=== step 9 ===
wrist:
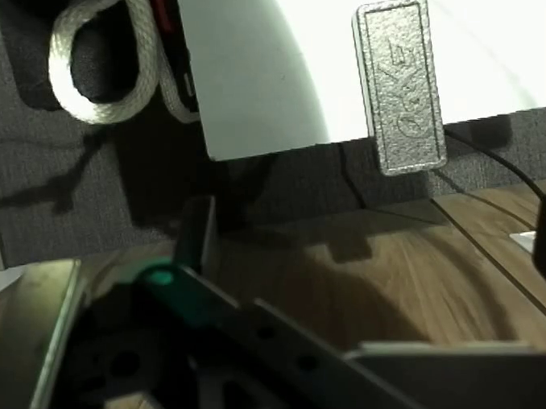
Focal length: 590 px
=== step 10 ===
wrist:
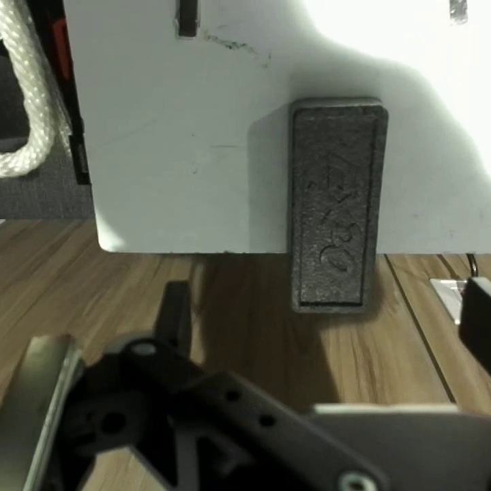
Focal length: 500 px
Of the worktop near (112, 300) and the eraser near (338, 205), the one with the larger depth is the worktop.
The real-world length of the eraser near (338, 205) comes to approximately 12.5 centimetres.
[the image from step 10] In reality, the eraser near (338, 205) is 5.0 centimetres wide.
